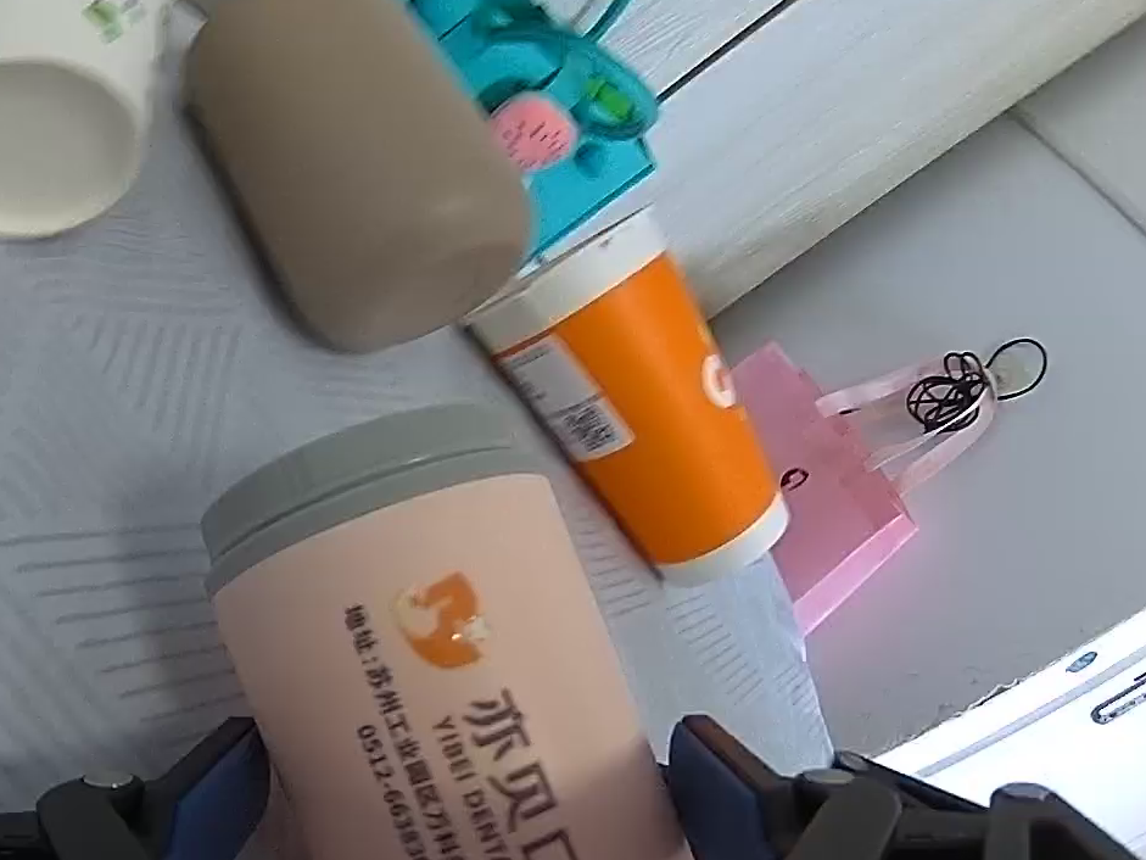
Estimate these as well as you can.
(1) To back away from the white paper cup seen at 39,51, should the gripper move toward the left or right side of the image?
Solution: right
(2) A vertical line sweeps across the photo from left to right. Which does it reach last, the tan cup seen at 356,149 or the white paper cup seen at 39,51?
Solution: the tan cup
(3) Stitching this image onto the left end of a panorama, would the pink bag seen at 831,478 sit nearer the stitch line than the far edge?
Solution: yes
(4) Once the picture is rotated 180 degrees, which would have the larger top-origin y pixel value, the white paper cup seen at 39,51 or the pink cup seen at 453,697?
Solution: the white paper cup
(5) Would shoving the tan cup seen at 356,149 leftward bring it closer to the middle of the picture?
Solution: no
